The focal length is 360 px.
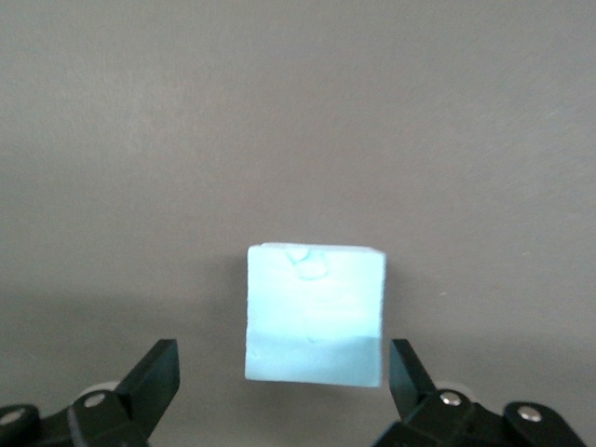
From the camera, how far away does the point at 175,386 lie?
0.149 metres

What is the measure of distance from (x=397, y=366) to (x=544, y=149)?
0.538 feet

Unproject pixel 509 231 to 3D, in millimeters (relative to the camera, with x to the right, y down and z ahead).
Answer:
(124, 4, 211)

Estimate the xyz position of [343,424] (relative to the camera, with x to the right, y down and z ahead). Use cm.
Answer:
(2.5, 11.9, 21.3)

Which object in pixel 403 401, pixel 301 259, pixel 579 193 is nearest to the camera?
pixel 403 401

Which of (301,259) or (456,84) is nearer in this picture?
(301,259)

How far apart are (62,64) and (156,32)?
62 millimetres

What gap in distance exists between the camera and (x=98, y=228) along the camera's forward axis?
21.9 centimetres

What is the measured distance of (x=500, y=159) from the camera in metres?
0.211

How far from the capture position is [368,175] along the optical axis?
8.43 inches

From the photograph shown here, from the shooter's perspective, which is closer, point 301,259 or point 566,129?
point 301,259

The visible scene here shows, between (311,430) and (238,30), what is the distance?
245 mm

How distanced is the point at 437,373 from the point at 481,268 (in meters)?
0.068

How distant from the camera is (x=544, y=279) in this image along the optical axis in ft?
0.690

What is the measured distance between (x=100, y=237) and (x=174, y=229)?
0.154ft

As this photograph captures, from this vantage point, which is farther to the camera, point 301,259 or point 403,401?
point 301,259

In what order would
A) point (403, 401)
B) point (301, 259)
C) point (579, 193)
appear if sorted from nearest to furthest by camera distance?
1. point (403, 401)
2. point (301, 259)
3. point (579, 193)

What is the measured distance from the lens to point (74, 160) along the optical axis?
0.722ft

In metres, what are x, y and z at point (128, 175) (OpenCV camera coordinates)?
(-0.105, -0.030, 0.219)

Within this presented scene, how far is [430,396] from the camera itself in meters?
0.108

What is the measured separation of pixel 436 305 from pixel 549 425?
122mm

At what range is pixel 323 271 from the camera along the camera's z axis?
0.509ft

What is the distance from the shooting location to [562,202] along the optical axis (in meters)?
0.210
